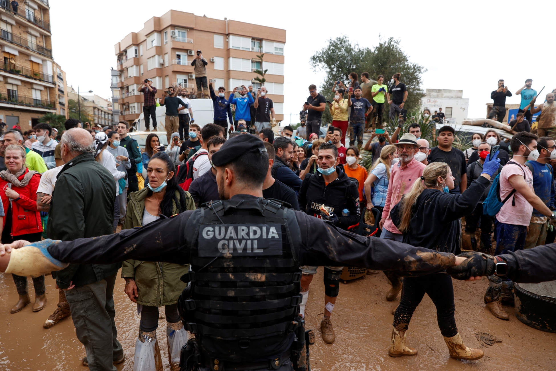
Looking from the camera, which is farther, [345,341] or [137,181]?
[137,181]

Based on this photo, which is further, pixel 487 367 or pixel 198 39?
pixel 198 39

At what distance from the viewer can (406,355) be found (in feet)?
11.5

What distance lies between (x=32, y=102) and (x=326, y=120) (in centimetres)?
3286

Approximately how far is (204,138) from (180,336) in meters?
2.46

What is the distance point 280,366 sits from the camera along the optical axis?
1722 millimetres

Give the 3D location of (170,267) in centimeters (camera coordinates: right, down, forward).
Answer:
(-99, 76, 300)

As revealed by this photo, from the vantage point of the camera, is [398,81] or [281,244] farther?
[398,81]

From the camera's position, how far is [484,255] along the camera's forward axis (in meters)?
1.79

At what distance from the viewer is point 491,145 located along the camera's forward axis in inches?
239

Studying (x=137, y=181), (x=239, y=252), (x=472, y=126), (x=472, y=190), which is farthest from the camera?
(x=472, y=126)

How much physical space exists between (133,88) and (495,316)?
50.9 m

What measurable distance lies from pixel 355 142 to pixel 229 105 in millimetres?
4440

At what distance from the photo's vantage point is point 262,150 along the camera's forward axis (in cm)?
182

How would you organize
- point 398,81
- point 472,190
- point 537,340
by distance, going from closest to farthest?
1. point 472,190
2. point 537,340
3. point 398,81

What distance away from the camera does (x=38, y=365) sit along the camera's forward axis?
3.36 meters

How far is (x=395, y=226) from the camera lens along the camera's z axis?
393 cm

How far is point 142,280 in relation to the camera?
290cm

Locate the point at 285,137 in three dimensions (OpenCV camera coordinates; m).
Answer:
(0.11, -0.68, 4.60)

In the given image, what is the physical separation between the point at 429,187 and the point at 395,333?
162cm

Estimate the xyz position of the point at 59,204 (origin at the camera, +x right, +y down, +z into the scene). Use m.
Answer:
(-1.76, 0.15, 2.61)

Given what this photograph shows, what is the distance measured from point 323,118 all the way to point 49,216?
2334cm

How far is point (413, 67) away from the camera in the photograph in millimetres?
20859
